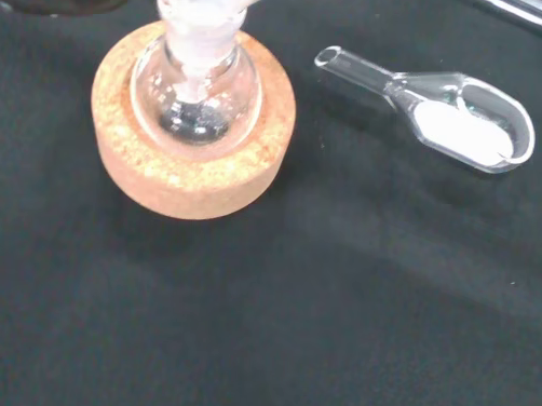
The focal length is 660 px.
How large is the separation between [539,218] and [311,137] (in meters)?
0.11

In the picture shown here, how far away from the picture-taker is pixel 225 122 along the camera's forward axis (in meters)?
0.26

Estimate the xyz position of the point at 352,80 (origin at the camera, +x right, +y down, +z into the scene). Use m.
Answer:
(0.038, -0.057, 0.306)

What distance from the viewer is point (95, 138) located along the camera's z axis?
0.28 m

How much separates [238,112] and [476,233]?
0.12 metres

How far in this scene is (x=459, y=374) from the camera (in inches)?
10.48

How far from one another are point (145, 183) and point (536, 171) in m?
0.19

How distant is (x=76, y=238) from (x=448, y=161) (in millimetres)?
169

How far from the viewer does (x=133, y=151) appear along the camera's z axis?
0.816 feet

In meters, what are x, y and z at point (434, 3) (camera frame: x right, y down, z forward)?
(0.086, -0.105, 0.345)

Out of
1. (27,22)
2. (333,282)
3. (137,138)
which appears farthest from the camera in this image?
(27,22)

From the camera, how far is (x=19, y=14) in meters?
0.30

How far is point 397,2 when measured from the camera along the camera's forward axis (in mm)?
341

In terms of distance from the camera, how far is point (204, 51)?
227 mm

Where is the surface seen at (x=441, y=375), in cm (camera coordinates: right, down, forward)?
(6.9, 7.0, 26.5)

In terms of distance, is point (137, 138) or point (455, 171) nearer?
point (137, 138)

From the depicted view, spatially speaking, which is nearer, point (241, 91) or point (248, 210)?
point (241, 91)

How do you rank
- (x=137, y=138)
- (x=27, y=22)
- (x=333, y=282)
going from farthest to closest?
(x=27, y=22) > (x=333, y=282) > (x=137, y=138)

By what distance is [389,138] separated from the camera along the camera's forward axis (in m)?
0.31

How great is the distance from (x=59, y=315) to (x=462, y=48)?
0.23 m

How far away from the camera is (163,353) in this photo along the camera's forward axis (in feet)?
0.82

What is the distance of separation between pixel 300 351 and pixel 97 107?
12.2 centimetres
